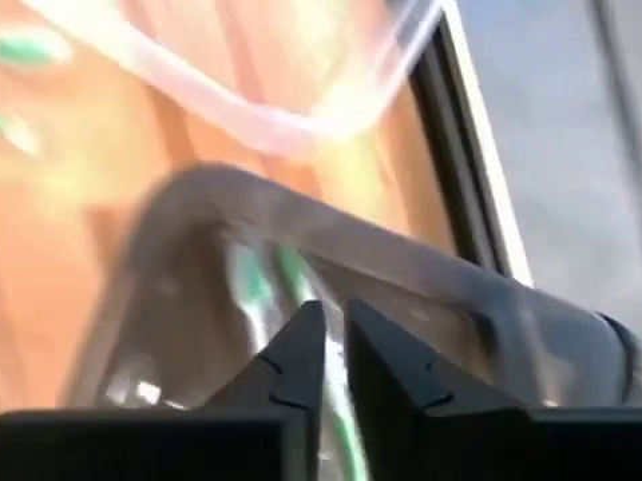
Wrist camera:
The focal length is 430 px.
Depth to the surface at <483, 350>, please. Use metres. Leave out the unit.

0.243

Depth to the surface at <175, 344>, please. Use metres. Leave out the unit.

0.200

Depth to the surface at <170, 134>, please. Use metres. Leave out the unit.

0.202

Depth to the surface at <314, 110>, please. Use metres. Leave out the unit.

0.222

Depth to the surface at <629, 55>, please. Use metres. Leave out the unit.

1.519

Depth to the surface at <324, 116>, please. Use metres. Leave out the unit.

0.223

